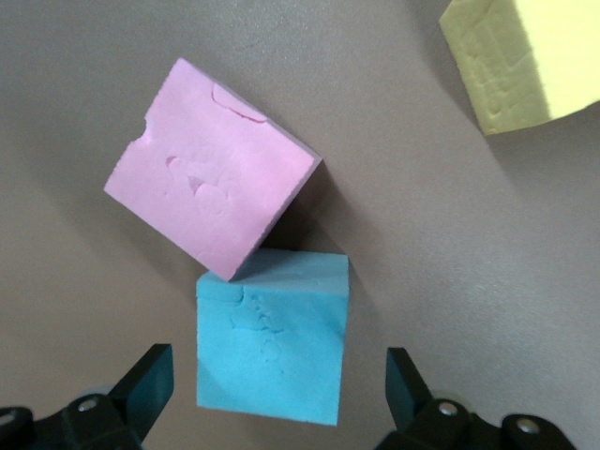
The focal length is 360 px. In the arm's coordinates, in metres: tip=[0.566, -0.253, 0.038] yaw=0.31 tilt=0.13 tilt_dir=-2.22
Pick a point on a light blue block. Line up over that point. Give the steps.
Light blue block: at (273, 342)
Going straight down, the gripper lands at: (280, 366)
Gap right in the picture ~ 0.000 m
Gap up in the picture ~ 0.019 m
Picture right, in the arm's axes = (cos(yaw), sin(yaw)) = (cos(0.31), sin(0.31)) = (0.952, 0.305)
Picture up, in the arm's axes = (-sin(yaw), cos(yaw)) = (-0.305, 0.952)
Move = gap right * picture right + gap up * picture up = 0.000 * (0.952, 0.305) + 0.019 * (-0.305, 0.952) = (-0.006, 0.018) m
Goal = tip + move = (0.566, -0.253) + (-0.006, 0.018) = (0.560, -0.235) m
Distance to move = sqrt((-0.006)**2 + 0.018**2) = 0.019 m
Already lined up (within 0.02 m)? 0.019 < 0.02, so yes
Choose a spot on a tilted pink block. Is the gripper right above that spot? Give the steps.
Tilted pink block: at (211, 169)
Going straight down, the gripper lands at: (280, 366)
Gap right in the picture ~ -0.021 m
Gap up in the picture ~ 0.089 m
Picture right, in the arm's axes = (cos(yaw), sin(yaw)) = (cos(0.31), sin(0.31)) = (0.952, 0.305)
Picture up, in the arm's axes = (-sin(yaw), cos(yaw)) = (-0.305, 0.952)
Move = gap right * picture right + gap up * picture up = -0.021 * (0.952, 0.305) + 0.089 * (-0.305, 0.952) = (-0.047, 0.078) m
Goal = tip + move = (0.566, -0.253) + (-0.047, 0.078) = (0.519, -0.175) m
Distance to move = sqrt((-0.047)**2 + 0.078**2) = 0.091 m
Lined up (within 0.02 m)? 0.091 >= 0.02, so no
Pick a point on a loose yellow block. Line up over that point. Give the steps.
Loose yellow block: at (525, 56)
Going straight down, the gripper lands at: (280, 366)
Gap right in the picture ~ 0.089 m
Gap up in the picture ~ 0.123 m
Picture right, in the arm's axes = (cos(yaw), sin(yaw)) = (cos(0.31), sin(0.31)) = (0.952, 0.305)
Picture up, in the arm's axes = (-sin(yaw), cos(yaw)) = (-0.305, 0.952)
Move = gap right * picture right + gap up * picture up = 0.089 * (0.952, 0.305) + 0.123 * (-0.305, 0.952) = (0.047, 0.144) m
Goal = tip + move = (0.566, -0.253) + (0.047, 0.144) = (0.613, -0.109) m
Distance to move = sqrt(0.047**2 + 0.144**2) = 0.151 m
Already lined up (within 0.02 m)? 0.151 >= 0.02, so no
